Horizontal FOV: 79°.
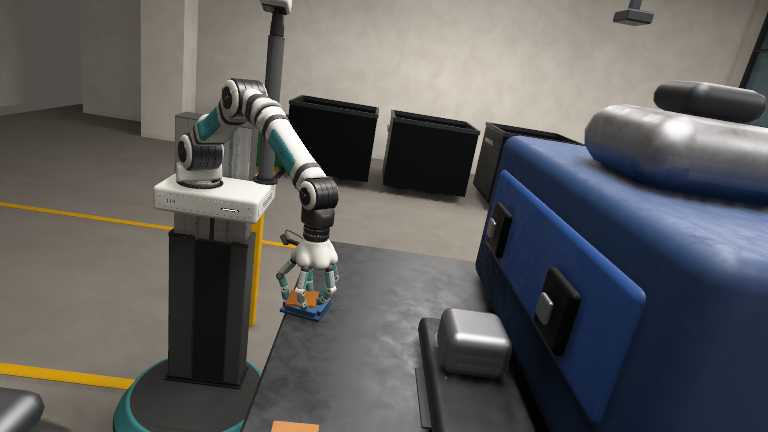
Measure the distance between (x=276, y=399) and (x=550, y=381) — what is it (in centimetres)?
65.5

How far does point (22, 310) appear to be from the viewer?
261.9 cm

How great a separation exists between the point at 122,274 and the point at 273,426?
2.638 meters

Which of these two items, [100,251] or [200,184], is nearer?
[200,184]

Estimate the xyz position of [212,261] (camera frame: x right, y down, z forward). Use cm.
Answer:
(-64.3, 17.1, 174.6)

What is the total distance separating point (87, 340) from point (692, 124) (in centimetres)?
280.8

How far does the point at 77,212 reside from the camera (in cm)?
400.3

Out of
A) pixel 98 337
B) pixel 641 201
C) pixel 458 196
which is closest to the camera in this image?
pixel 641 201

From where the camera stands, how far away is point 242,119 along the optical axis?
4.254 ft

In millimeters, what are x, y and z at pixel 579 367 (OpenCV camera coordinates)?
(407, 316, 971)

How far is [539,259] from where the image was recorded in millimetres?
1259

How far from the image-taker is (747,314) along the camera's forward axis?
2.237 feet

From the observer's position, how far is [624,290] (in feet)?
2.805

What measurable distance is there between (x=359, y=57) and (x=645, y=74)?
480.3 cm

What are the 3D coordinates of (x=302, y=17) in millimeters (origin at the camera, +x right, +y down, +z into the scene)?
(-1313, -3197, 7502)

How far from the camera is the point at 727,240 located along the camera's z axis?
2.490 ft

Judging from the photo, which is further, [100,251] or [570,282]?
[100,251]

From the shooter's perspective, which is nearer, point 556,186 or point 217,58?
point 556,186

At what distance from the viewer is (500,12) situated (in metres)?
7.499

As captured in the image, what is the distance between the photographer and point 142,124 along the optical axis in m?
6.937

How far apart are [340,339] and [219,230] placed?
66.4 cm

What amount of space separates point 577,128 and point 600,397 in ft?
26.286

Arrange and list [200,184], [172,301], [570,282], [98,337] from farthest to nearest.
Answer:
[98,337]
[172,301]
[200,184]
[570,282]
